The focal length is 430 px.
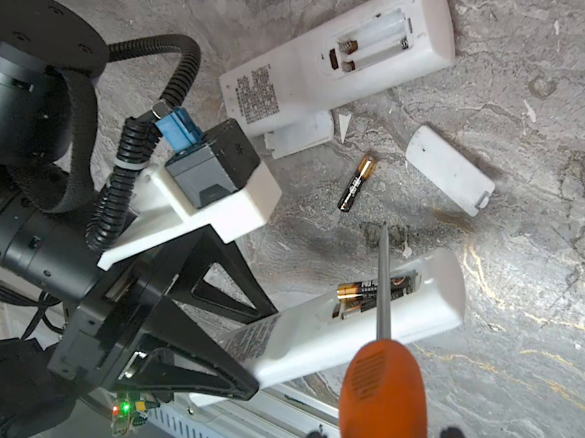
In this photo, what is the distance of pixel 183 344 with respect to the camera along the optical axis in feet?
0.789

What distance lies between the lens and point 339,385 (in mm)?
358

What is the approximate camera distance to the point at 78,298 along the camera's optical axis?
0.829 feet

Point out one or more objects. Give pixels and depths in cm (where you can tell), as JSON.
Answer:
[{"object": "rounded white cover", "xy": [449, 170], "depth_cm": 24.9}, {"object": "small white cover", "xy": [301, 134], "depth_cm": 31.9}, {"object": "thin steel shaft", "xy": [383, 300]}]

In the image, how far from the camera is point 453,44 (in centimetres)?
23.0

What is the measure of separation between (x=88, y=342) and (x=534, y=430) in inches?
10.47

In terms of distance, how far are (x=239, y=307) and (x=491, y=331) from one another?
0.171 m

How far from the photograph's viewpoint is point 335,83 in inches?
10.70

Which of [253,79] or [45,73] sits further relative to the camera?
[253,79]

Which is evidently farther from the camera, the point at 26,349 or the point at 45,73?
the point at 26,349

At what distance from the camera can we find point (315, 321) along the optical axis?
25.4cm

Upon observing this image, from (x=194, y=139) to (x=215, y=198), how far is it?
0.028 meters

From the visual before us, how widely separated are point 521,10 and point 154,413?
54.2 cm

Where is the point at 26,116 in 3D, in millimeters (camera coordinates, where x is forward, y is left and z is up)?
(222, 116, 44)

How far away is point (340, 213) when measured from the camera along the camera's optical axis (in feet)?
1.046

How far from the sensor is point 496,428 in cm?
27.6

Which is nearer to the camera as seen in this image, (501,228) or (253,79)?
(501,228)

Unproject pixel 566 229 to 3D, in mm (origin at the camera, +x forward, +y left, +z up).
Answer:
(220, -156, -6)
